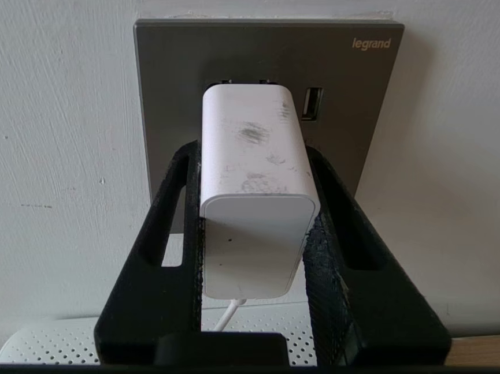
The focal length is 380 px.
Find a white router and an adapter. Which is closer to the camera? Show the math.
White router: pixel (54, 341), depth ≈ 19.7 cm
Adapter: pixel (258, 200), depth ≈ 9.4 cm
Compare the depths: 9.4 < 19.7
Closer: adapter
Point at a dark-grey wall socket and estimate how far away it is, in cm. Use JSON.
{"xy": [181, 73], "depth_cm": 12.5}
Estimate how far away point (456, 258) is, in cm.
19.9
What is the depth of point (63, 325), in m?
0.20
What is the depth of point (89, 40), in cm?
12.5
